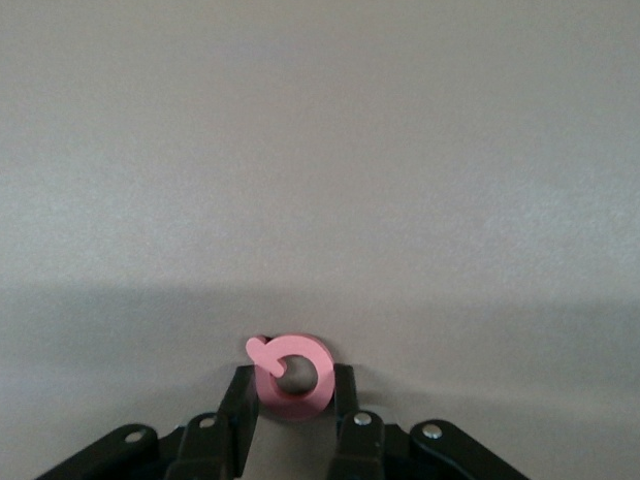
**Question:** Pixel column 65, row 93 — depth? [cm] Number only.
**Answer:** 18.4

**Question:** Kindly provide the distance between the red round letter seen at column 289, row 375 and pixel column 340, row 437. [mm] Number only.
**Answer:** 54

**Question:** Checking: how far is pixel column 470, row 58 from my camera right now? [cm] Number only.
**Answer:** 16.9

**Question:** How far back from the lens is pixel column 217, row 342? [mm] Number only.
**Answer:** 167

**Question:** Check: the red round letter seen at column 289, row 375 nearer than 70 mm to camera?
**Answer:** no

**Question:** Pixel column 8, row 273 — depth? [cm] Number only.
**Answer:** 17.9

